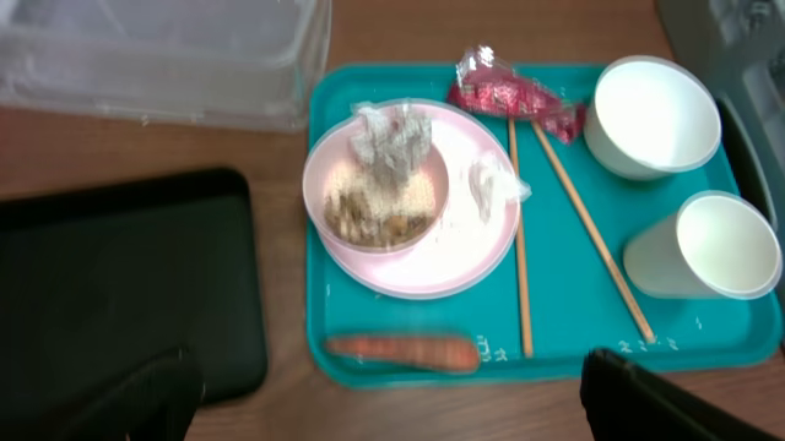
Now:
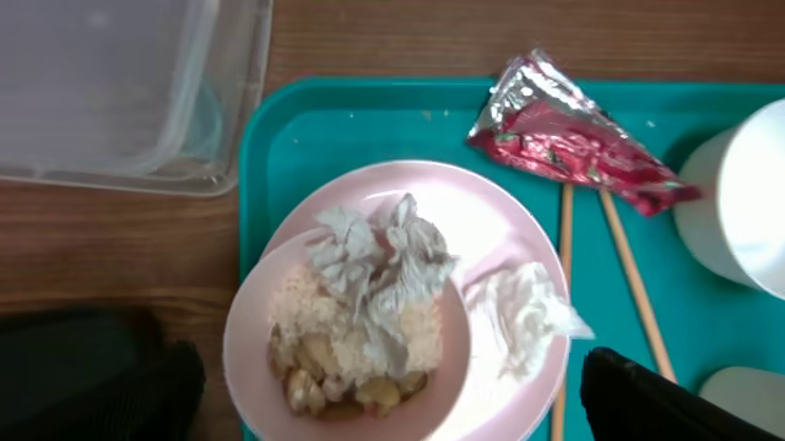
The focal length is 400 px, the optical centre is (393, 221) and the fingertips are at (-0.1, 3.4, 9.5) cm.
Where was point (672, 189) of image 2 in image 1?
[571, 112]
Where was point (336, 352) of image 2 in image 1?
[369, 202]
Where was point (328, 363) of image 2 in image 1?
[363, 208]
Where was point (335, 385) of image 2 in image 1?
[367, 225]
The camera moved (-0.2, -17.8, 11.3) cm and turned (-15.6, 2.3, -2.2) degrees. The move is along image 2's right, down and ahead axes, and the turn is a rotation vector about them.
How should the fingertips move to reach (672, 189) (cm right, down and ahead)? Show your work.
In image 1: (571, 112)
Lens distortion: small
Corrected for the turn = (571, 112) rotated by (15.6, -2.3, 2.2) degrees = (579, -7)
Shift in y = -7 − 189 = -196 px
Pixels from centre = -7 − 221 = -228 px
Depth = (focal length × move down − pixels from centre × move ahead) / shift = (400 × (-17.8) − (-228) × 11.3) / (-196) = (-7120 − (-2576.4)) / (-196) = -4543.6 / (-196) = 23.2 cm
Right of the camera ≈ 16.4 cm
Down from the camera ≈ -1.9 cm
From the fingertips = (right, down, depth) − fingertips = (16.4, -1.9, 23.2) − (-0.1, 3.4, 9.5) = (16.5, -5.3, 13.7) cm
Between the fingers? no
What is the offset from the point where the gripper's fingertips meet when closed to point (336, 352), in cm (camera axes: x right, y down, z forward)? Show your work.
In image 1: (369, 202)
Lens distortion: small
Corrected for the turn = (369, 202) rotated by (15.6, -2.3, 2.2) degrees = (354, 87)
Shift in y = 87 − 352 = -265 px
Pixels from centre = 87 − 221 = -134 px
Depth = (focal length × move down − pixels from centre × move ahead) / shift = (400 × (-17.8) − (-134) × 11.3) / (-265) = (-7120 − (-1514.2)) / (-265) = -5605.8 / (-265) = 21.2 cm
Right of the camera = (x − centre x) × depth / focal length = (336 − 393) × 21.2 / 400 = -3.0 cm
Down from the camera = (y − centre y) × depth / focal length = (352 − 221) × 21.2 / 400 = 6.9 cm
From the fingertips = (right, down, depth) − fingertips = (-3.0, 6.9, 21.2) − (-0.1, 3.4, 9.5) = (-2.9, 3.5, 11.7) cm
Between the fingers? no
